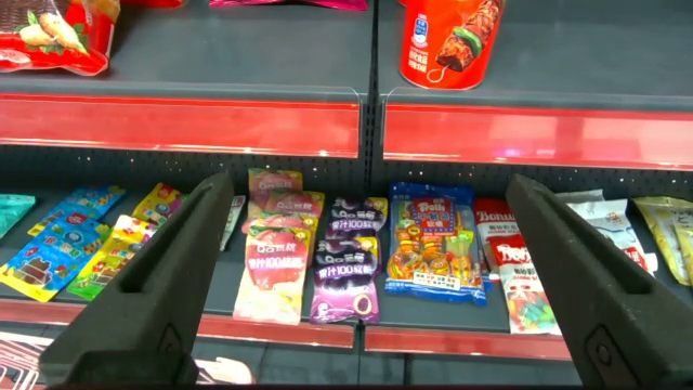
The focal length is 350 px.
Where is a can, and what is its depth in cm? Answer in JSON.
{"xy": [450, 26], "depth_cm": 22.3}
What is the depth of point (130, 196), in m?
0.733
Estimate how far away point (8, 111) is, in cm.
27.3
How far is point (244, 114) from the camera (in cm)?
25.8
